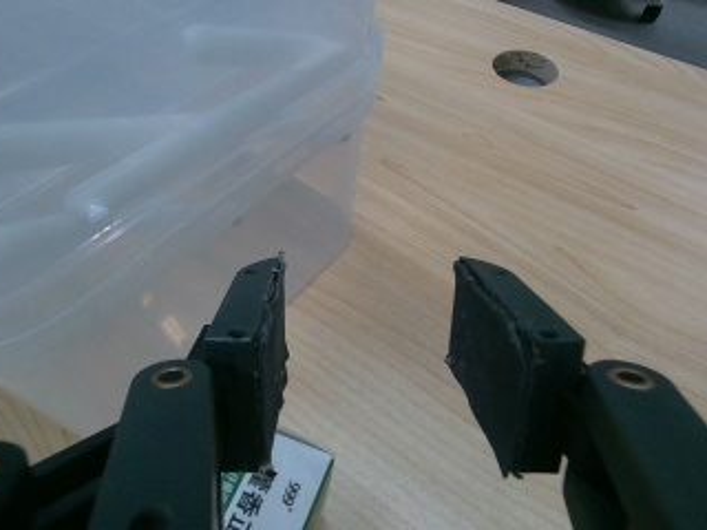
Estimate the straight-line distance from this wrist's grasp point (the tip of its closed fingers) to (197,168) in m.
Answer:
0.066

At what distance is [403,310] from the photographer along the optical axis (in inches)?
9.70

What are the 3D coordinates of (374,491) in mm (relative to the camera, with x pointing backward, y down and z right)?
(-196, 92, 8)

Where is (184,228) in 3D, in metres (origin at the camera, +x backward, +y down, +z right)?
(-0.143, -0.011, -0.051)

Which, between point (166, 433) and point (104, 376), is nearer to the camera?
point (166, 433)

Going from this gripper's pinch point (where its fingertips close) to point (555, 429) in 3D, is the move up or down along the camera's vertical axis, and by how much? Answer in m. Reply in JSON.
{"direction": "down", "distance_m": 0.019}

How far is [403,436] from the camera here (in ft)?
0.686

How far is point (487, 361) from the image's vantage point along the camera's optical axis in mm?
86

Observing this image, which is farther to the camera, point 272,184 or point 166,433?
point 272,184

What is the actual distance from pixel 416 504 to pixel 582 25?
5.817 feet

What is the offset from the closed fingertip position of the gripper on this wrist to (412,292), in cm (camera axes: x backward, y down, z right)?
(-14.0, 0.8, 2.7)

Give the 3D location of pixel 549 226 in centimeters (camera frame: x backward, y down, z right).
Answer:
(-28.4, -2.2, 11.3)

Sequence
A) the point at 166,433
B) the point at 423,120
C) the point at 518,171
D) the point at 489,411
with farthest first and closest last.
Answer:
the point at 423,120, the point at 518,171, the point at 489,411, the point at 166,433

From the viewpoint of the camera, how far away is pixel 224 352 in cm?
7.2

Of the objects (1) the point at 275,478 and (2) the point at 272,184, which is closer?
(1) the point at 275,478

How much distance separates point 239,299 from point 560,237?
24.0cm

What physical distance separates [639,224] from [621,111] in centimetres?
10.9

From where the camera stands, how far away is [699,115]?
1.153 ft

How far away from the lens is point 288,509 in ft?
0.345

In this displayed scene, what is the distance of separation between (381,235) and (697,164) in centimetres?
21.8

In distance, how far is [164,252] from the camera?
14.1cm

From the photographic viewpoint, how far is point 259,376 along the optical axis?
0.073 m

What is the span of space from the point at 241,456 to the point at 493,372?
4.4 centimetres

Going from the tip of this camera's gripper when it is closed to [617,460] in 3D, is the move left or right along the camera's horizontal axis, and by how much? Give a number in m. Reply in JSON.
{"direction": "right", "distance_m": 0.028}

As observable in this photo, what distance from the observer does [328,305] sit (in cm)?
24.6

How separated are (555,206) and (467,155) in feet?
0.209

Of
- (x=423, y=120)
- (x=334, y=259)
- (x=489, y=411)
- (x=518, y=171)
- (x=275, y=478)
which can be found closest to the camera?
(x=489, y=411)
